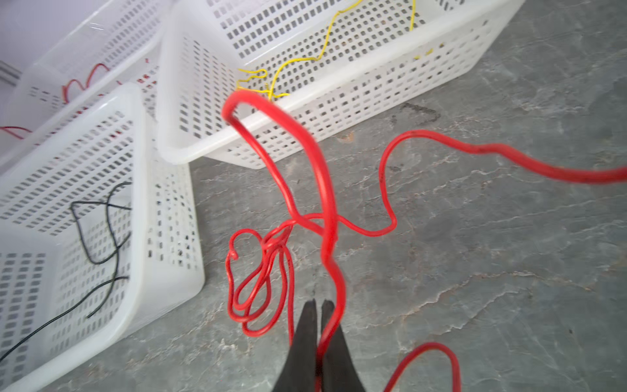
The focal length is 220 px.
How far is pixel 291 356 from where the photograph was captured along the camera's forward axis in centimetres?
6.4

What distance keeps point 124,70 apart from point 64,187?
0.180m

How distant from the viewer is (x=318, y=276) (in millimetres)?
216

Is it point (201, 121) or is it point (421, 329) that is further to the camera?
point (201, 121)

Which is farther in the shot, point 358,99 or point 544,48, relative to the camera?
point 544,48

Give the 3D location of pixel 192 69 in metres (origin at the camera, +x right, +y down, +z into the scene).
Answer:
(-0.153, -0.137, 0.268)

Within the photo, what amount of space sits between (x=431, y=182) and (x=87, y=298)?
0.460 metres

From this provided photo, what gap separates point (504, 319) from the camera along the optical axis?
162mm

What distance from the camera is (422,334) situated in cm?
17.5

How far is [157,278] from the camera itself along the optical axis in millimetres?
174

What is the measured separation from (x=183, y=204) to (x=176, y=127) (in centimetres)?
9.2

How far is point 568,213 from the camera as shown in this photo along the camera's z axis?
17.1 cm

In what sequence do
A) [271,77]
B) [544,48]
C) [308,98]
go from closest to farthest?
1. [308,98]
2. [544,48]
3. [271,77]

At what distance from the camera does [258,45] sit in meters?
0.344

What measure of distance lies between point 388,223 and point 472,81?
169 mm

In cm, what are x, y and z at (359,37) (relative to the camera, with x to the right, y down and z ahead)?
(5.8, -19.3, 29.9)

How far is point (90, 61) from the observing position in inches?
17.92

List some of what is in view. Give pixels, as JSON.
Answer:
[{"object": "red cable", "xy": [305, 189]}]
